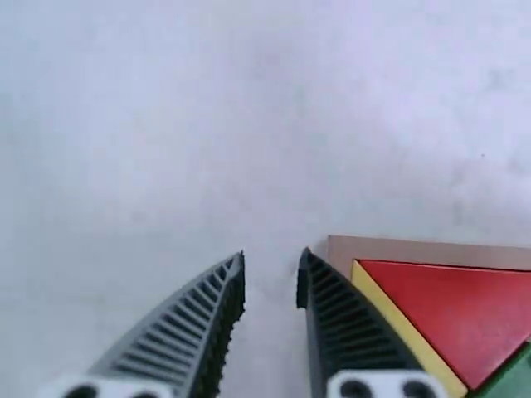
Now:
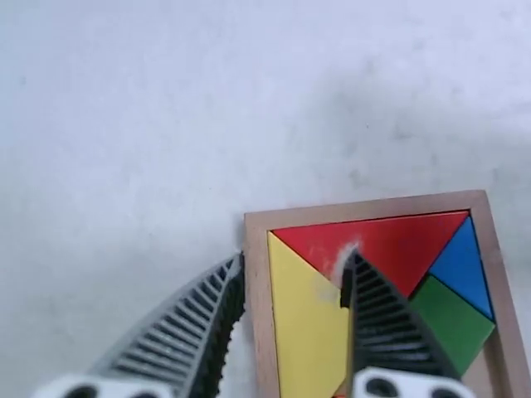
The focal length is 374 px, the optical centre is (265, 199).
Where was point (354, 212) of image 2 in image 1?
[457, 259]
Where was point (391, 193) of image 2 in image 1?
[497, 241]
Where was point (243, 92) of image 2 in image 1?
[347, 92]
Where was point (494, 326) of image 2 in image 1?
out of view
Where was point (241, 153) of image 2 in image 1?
[333, 164]
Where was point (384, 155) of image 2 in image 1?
[497, 195]
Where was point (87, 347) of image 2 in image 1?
hidden
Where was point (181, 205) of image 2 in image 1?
[259, 212]
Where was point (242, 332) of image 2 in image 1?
[308, 365]
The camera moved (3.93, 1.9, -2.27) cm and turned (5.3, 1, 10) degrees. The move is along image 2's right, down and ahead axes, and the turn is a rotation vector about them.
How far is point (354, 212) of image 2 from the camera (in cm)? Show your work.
Same point in image 1: (457, 259)
Lens distortion: small
Without the rotation = (457, 259) rotated by (-5.3, -1, -10) degrees = (462, 260)
Shift in x = 462 - 354 = 108 px
Pixels from centre = 462 - 265 = 197 px
Depth = (focal length * move right - pixels from centre * move ahead) / shift = (374 * 3.93 - 197 * (-2.27)) / 108 = (1469.82 - (-447.19)) / 108 = 1917.01 / 108 = 17.8 cm
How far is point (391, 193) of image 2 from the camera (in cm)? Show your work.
Same point in image 1: (497, 241)
Lens distortion: small
Without the rotation = (497, 241) rotated by (-5.3, -1, -10) degrees = (497, 235)
Shift in x = 497 - 391 = 106 px
Pixels from centre = 497 - 265 = 232 px
Depth = (focal length * move right - pixels from centre * move ahead) / shift = (374 * 3.93 - 232 * (-2.27)) / 106 = (1469.82 - (-526.64)) / 106 = 1996.46 / 106 = 18.8 cm
